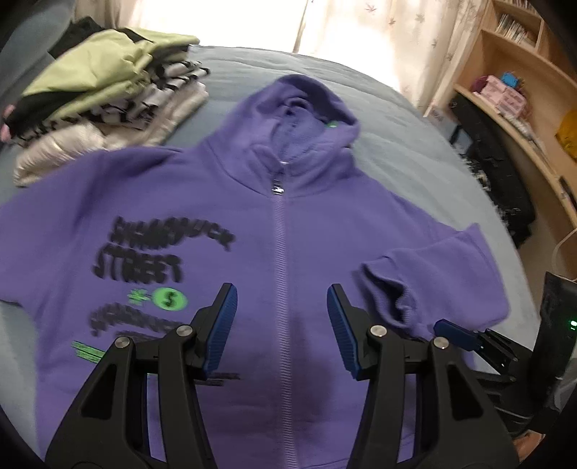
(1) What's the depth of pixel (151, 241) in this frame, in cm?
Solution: 19.7 centimetres
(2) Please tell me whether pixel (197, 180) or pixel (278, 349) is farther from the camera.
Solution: Pixel (197, 180)
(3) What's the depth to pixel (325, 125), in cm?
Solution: 37.3 centimetres
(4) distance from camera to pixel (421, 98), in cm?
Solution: 103.3 centimetres
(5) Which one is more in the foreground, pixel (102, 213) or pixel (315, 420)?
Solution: Pixel (315, 420)
